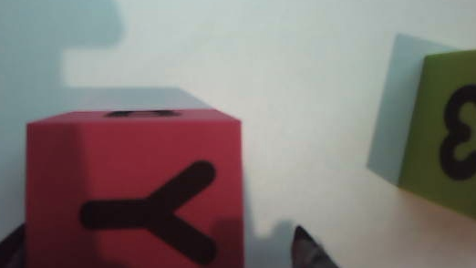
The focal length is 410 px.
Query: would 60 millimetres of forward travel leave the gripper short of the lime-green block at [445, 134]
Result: no
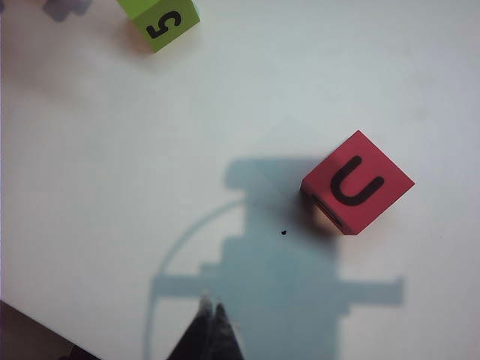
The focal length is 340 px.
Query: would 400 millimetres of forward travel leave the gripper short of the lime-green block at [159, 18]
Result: no
